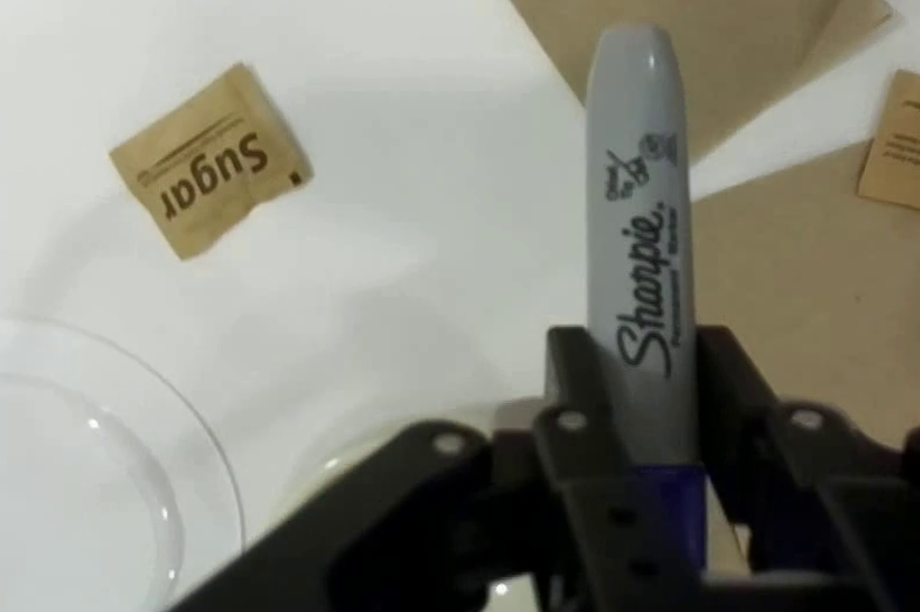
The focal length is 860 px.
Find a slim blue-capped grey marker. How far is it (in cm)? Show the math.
Pixel: (643, 324)
Edge pixels: (588, 299), (692, 293)
Size in the image = √((692 - 588)² + (299 - 293)²) = 104 px
Physical size ≈ 2.1 cm
Depth = focal length × physical size / size in the image = 860 × 2.1 / 104 = 17.4 cm
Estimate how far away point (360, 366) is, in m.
0.348
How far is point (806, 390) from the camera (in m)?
0.353
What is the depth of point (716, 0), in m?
0.309
